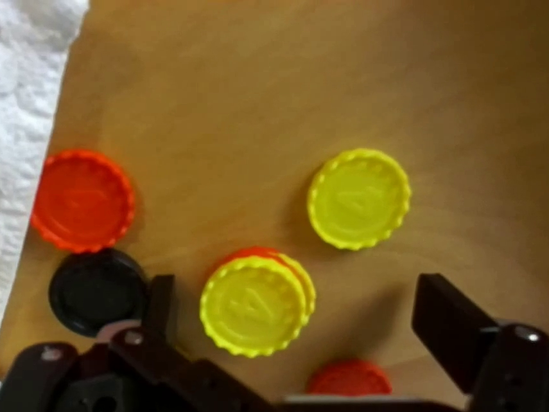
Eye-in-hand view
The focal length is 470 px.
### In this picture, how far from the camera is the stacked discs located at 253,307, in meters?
Depth: 0.146 meters.

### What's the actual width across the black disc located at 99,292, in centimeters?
3.2 centimeters or so.

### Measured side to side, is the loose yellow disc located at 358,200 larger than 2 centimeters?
yep

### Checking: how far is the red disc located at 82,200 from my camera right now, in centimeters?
It's about 14.0 centimeters away.

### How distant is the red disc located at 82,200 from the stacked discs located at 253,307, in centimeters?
~6.1 centimeters

